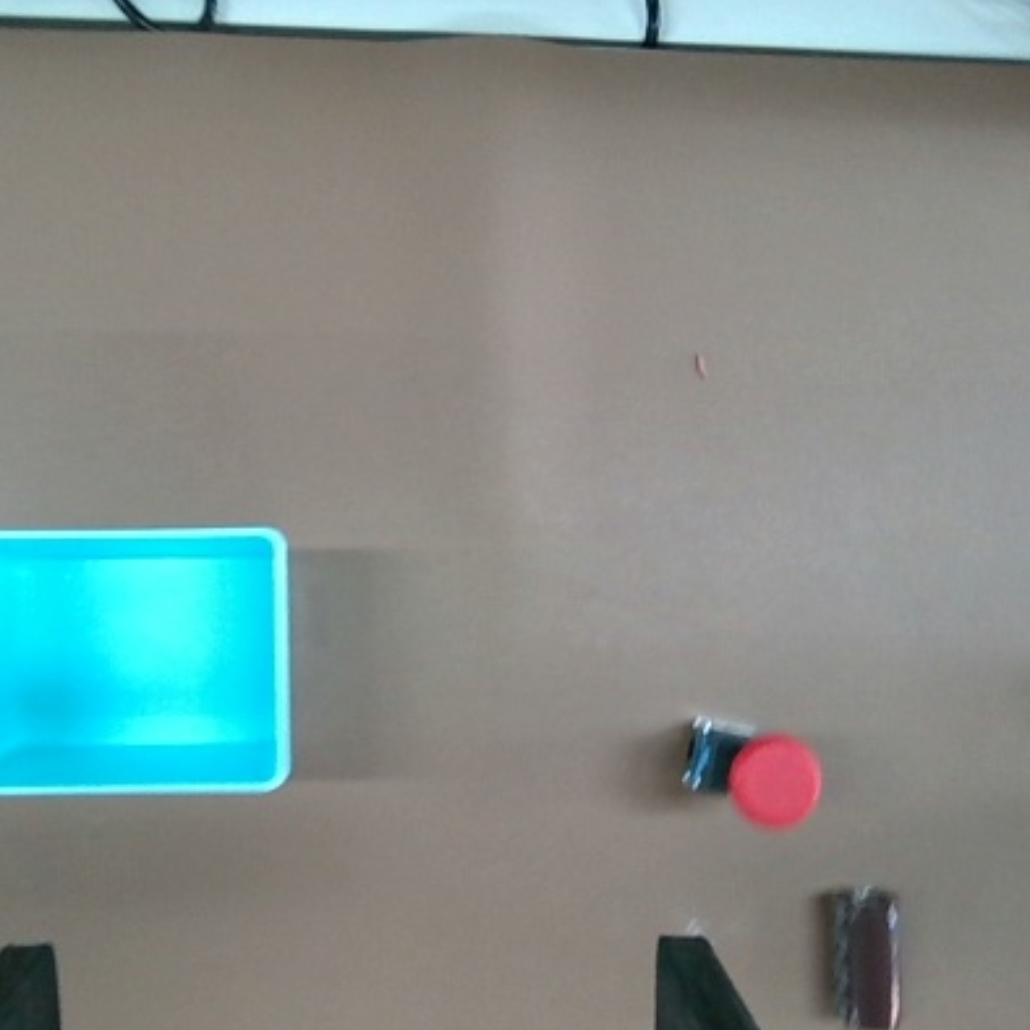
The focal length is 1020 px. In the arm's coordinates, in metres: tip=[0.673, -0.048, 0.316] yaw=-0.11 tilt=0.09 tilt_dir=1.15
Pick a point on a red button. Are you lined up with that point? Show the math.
Red button: at (775, 777)
Going straight down, the gripper lands at: (388, 712)
Offset right in the image ≈ 0.159 m
Offset up in the image ≈ -0.022 m
Image right, in the arm's axes = (cos(yaw), sin(yaw)) = (cos(-0.11), sin(-0.11)) = (0.994, -0.110)
Image up, in the arm's axes = (-sin(yaw), cos(yaw)) = (0.110, 0.994)
Move = offset right × image right + offset up × image up = 0.159 × (0.994, -0.110) + (-0.022) × (0.110, 0.994) = (0.156, -0.039) m
New position = tip + move = (0.673, -0.048) + (0.156, -0.039) = (0.829, -0.087) m
Length of the move = √(0.156² + (-0.039)²) = 0.161 m
Lined up (within 0.02 m)? 0.161 ≥ 0.02, so no
